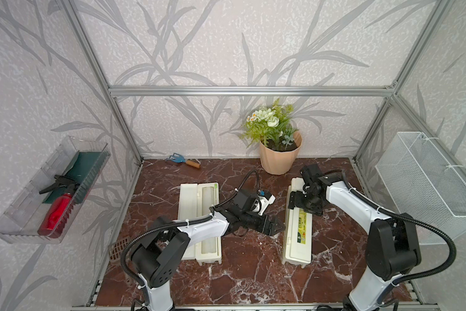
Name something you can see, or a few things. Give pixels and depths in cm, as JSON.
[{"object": "white wire basket", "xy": [434, 200], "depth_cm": 64.5}, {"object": "blue garden trowel", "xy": [175, 157], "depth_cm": 124.4}, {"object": "potted green plant", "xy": [270, 126], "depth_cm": 94.1}]
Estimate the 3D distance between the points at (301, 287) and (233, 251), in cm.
27.6
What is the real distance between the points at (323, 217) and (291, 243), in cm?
26.5
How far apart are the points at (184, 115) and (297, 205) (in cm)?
65.3
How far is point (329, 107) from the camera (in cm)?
105.1
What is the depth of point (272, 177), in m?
1.144
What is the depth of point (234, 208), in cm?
73.2
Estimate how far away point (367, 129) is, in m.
1.130
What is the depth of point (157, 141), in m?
1.186
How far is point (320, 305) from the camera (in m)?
0.777
